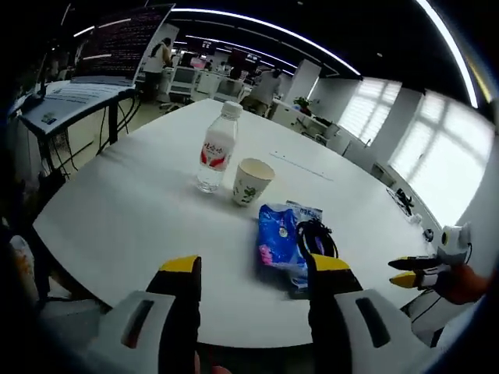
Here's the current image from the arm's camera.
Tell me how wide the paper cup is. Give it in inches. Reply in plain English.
I'd say 2.3 inches.
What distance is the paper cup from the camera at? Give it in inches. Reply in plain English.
Looks like 12.1 inches.
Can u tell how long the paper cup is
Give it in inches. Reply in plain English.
3.8 inches or so.
